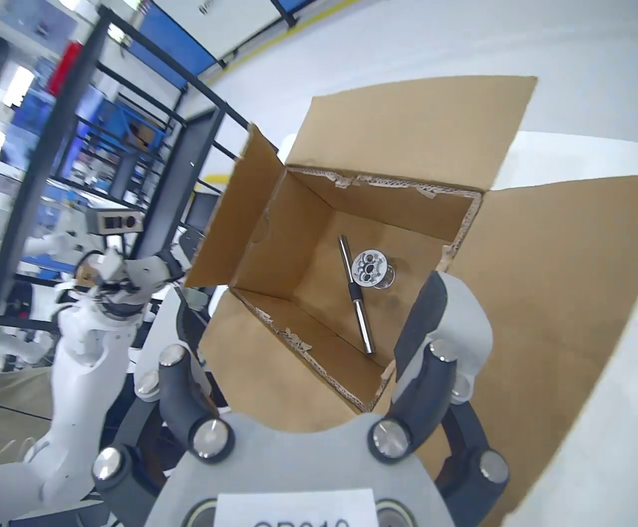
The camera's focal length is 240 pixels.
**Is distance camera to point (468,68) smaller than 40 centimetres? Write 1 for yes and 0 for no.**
0

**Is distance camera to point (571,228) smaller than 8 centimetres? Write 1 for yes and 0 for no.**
0

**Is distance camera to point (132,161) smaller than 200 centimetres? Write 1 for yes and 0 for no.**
1

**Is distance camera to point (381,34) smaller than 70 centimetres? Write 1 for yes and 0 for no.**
0

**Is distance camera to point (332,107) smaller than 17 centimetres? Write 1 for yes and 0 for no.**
0

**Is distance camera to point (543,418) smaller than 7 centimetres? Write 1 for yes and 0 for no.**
0

